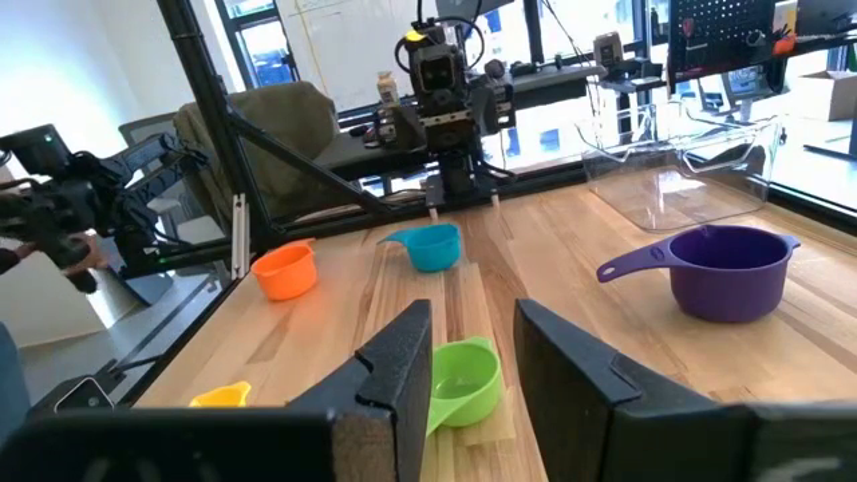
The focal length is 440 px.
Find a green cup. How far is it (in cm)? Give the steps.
Location: (462, 382)
Endpoints: (465, 340), (465, 426)
Span in the image = 426 - 340 = 86 px
Physical span ~ 6.6 cm
Distance = focal length * physical span / span in the image = 440 * 6.6 / 86 = 33.8 cm
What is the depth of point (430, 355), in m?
0.093
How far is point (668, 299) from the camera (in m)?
0.399
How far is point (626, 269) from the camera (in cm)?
37.6
